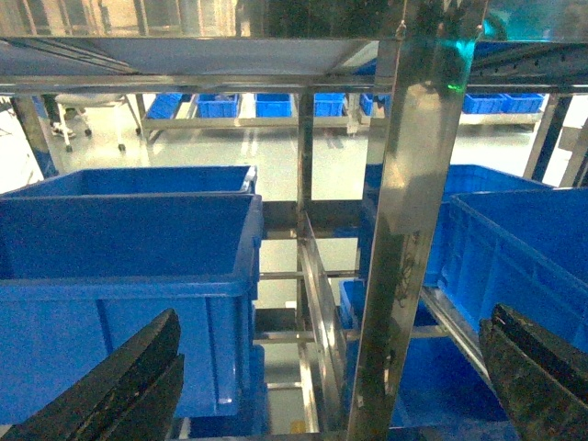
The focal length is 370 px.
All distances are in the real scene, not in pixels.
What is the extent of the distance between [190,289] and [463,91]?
0.869 ft

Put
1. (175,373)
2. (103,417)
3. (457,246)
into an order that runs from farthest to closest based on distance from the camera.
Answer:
(457,246), (175,373), (103,417)

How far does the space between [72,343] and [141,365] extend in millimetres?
347

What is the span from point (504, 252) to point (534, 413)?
425 millimetres

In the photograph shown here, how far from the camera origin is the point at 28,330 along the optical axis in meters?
0.349

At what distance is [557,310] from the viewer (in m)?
0.377

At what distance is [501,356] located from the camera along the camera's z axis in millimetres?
94

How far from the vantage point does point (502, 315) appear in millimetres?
94

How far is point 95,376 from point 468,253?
0.552m

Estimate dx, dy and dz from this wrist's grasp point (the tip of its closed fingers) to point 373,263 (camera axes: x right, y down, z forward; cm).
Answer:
(3.5, -0.2, 13.2)

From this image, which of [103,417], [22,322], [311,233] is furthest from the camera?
[311,233]

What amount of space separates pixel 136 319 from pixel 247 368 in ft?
0.453

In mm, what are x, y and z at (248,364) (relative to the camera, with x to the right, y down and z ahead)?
(-62, 152, 418)

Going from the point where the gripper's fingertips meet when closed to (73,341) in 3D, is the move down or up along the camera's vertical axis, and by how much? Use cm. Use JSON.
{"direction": "down", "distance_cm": 8.6}

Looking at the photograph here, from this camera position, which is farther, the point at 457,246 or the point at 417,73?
the point at 457,246

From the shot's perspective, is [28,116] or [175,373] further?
[28,116]

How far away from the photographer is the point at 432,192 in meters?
0.209

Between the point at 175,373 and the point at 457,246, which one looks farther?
the point at 457,246

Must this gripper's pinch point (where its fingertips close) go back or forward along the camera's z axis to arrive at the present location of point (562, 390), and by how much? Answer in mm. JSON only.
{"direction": "back", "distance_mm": 25}

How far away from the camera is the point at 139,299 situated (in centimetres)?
34.2

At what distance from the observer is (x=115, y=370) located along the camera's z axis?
0.074 meters

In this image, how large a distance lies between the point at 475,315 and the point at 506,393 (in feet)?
1.631

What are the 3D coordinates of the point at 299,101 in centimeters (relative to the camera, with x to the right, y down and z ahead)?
(-0.9, -31.0, 89.5)

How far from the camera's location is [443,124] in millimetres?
187

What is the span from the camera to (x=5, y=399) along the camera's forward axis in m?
0.378

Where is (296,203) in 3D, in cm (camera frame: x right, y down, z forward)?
(-2.1, -7.4, 105.1)

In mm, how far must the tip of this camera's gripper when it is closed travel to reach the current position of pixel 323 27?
129
